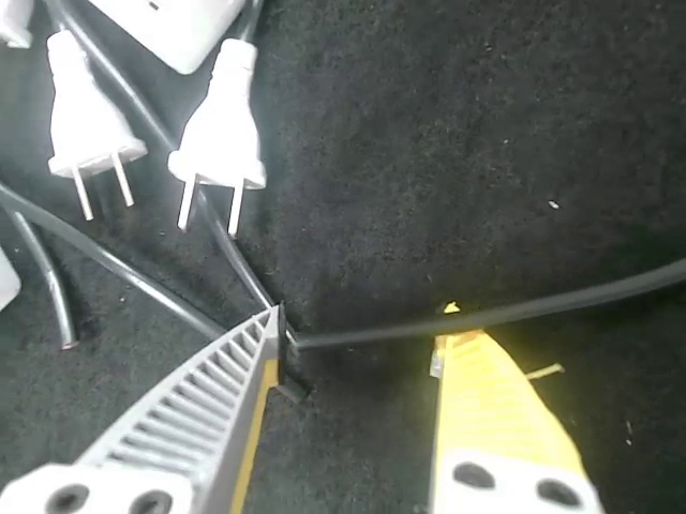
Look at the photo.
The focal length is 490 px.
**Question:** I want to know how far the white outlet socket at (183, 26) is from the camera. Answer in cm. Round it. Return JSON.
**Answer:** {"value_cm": 12}

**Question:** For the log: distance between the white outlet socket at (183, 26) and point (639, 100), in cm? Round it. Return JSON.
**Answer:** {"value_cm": 11}

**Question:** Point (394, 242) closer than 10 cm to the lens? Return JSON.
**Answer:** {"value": false}

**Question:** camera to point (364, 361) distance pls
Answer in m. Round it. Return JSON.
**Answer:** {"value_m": 0.13}

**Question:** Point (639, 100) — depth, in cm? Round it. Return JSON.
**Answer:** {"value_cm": 12}

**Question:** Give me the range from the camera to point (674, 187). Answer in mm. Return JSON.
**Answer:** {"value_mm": 117}

